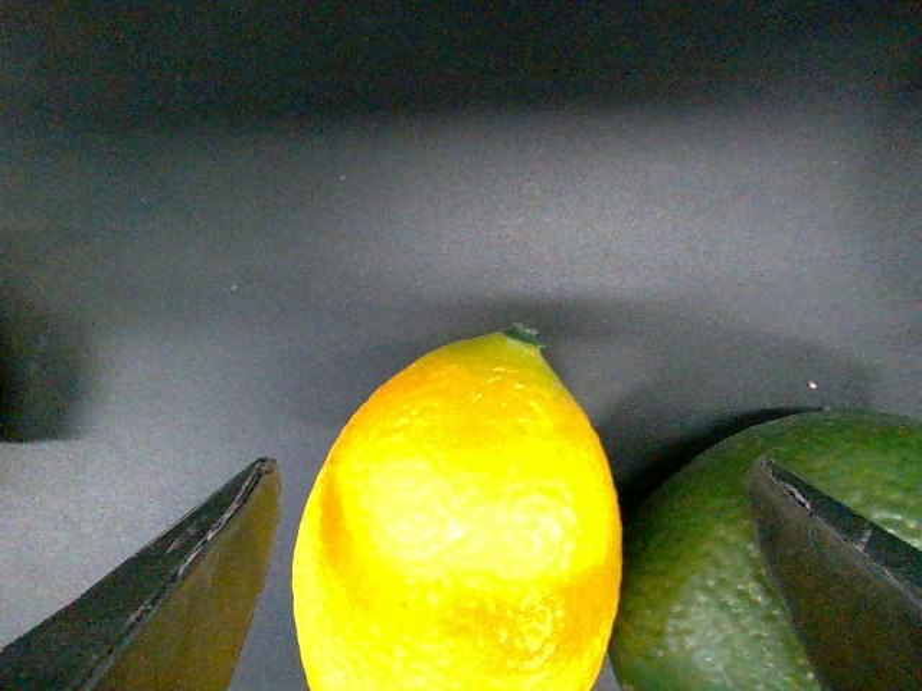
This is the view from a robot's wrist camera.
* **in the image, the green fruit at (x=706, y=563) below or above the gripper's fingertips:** Below.
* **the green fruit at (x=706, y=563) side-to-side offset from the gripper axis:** Right by 3.7 centimetres.
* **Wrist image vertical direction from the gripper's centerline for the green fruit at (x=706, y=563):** Down.
